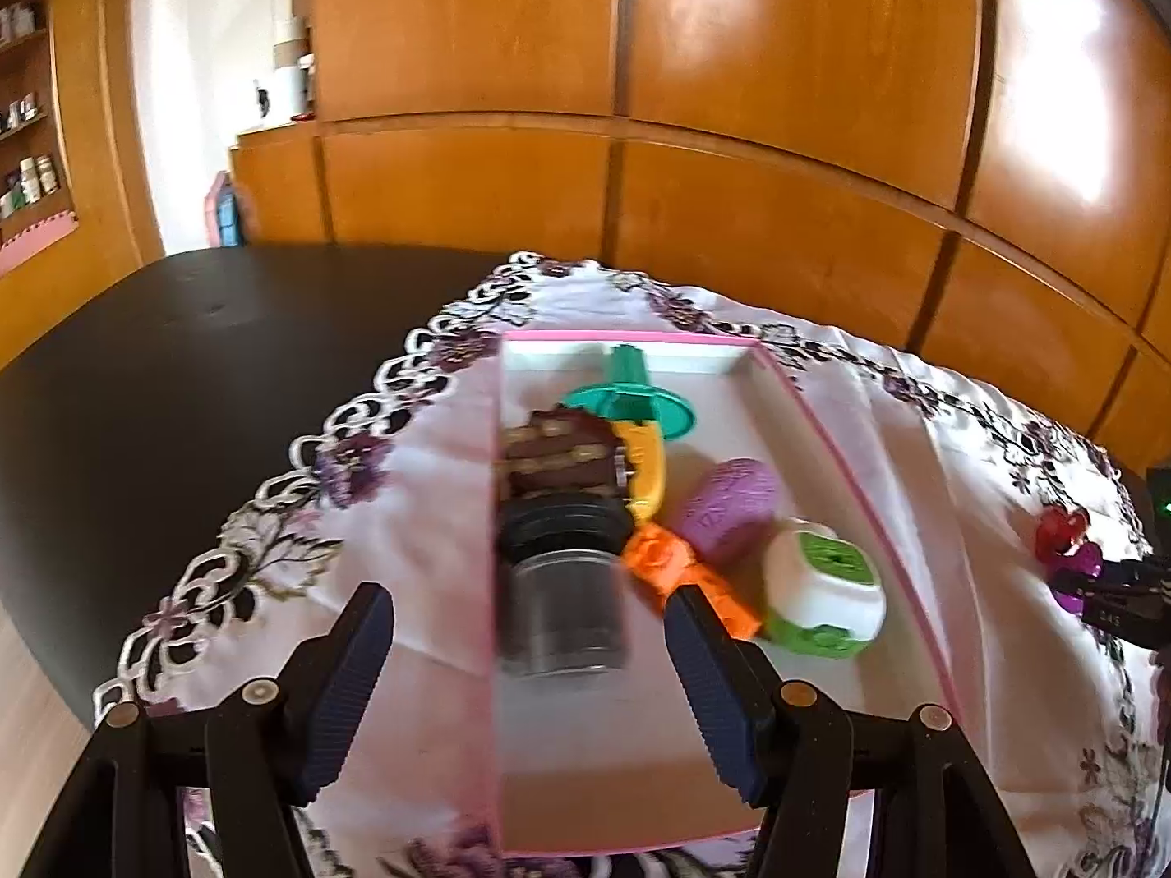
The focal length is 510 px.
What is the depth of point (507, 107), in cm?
44.8
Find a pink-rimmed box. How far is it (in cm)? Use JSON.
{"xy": [606, 764], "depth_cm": 15.9}
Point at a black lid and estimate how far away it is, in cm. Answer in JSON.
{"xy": [569, 519], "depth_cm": 18.4}
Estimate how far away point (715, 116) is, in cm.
39.0
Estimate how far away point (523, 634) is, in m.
0.168
